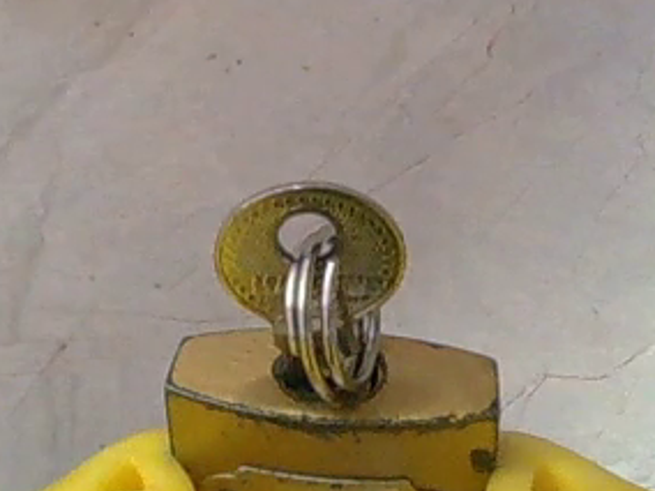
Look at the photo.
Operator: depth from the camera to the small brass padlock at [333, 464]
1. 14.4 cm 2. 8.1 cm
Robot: 2
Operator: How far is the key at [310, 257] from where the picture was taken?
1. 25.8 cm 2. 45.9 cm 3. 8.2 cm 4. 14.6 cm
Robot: 3
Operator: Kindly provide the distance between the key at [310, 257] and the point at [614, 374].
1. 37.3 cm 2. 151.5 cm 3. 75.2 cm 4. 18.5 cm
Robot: 4
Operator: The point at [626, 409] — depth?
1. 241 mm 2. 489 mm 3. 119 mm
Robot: 1
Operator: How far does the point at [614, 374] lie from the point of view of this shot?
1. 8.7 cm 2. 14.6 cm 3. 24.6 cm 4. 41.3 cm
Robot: 3
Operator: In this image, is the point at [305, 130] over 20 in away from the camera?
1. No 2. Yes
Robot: 1
